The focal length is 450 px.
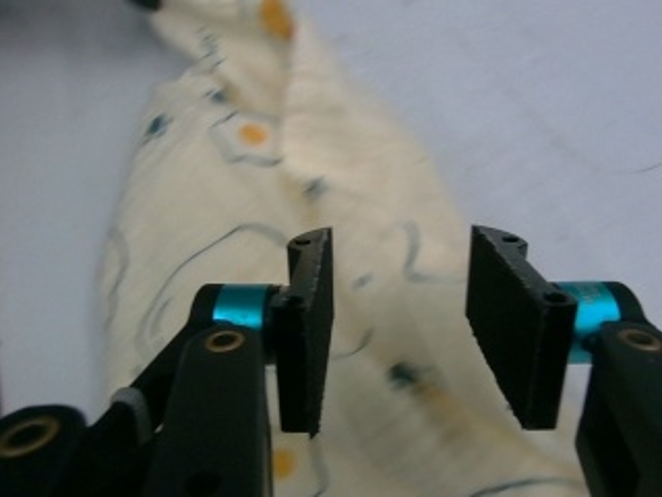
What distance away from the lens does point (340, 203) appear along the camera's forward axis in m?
0.177

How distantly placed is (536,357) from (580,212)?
0.443ft

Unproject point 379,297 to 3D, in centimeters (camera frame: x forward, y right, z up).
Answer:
(16.4, 1.8, -1.8)

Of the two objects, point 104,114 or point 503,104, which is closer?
point 503,104

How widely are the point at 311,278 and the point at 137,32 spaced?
0.881 feet

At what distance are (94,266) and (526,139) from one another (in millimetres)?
206

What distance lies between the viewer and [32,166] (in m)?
0.244

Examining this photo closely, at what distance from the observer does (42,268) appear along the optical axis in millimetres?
213

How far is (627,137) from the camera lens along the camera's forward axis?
0.195 m

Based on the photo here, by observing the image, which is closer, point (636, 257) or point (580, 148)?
point (636, 257)

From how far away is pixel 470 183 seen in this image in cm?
19.7

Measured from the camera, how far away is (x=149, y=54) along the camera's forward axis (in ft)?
0.883

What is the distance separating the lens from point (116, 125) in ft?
0.811

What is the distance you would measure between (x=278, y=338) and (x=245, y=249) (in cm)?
9.7

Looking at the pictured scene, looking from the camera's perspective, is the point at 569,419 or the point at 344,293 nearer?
the point at 569,419

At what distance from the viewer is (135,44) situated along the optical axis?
27.6cm

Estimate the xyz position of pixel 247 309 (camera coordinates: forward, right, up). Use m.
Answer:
(0.078, -0.014, -0.010)

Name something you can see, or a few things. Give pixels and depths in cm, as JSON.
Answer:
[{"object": "cloth", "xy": [249, 195], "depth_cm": 17.3}]
